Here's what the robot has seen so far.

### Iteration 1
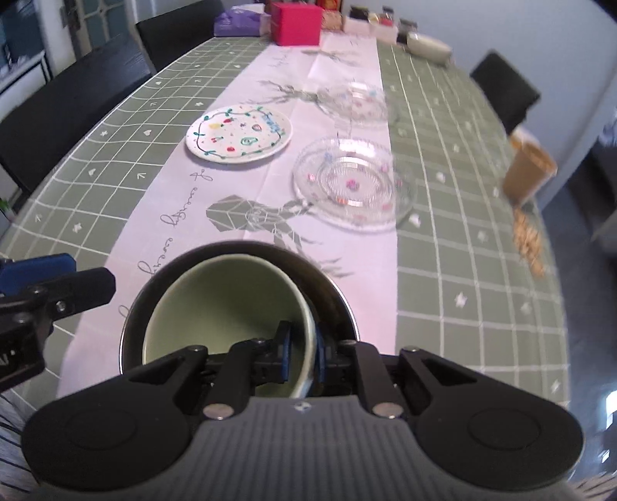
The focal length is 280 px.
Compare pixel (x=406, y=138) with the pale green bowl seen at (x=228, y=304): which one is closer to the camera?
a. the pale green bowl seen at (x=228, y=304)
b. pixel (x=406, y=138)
a
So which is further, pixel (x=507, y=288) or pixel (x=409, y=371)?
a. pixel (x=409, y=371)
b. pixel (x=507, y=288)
b
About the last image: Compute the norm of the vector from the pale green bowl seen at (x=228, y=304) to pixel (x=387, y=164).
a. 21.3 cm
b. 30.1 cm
b
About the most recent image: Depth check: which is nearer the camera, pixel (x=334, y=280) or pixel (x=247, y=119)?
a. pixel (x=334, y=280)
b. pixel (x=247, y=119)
a

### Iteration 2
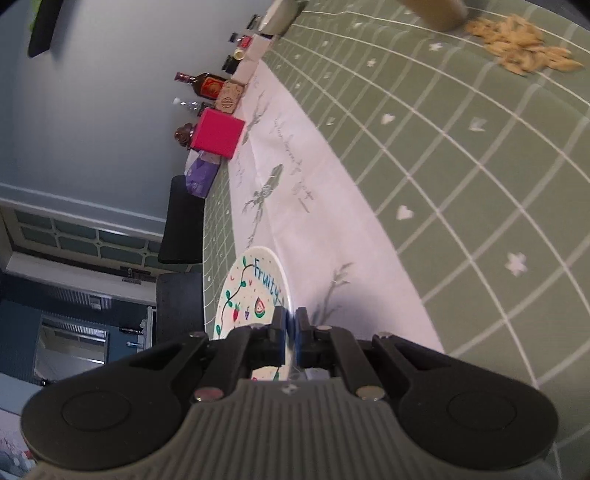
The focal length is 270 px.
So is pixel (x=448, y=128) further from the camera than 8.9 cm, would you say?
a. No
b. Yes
b
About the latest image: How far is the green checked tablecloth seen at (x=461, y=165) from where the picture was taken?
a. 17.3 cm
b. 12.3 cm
a
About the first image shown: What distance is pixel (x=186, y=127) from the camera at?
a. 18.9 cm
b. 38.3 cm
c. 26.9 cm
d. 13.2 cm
b

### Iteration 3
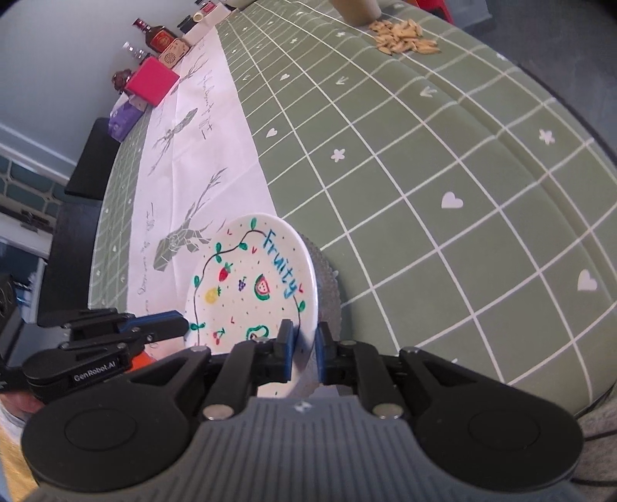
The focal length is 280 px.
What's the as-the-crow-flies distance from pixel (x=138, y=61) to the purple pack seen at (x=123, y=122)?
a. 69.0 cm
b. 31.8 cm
b
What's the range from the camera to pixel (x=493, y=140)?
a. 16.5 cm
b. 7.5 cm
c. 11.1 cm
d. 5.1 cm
a
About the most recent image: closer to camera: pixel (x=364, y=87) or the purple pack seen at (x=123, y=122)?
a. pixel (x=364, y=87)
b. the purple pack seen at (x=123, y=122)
a
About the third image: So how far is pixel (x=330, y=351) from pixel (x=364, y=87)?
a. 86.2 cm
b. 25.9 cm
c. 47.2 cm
b
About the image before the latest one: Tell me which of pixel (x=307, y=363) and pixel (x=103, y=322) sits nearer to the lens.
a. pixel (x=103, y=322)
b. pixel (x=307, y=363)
b
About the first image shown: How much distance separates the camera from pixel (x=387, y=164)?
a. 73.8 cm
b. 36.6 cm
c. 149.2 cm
b
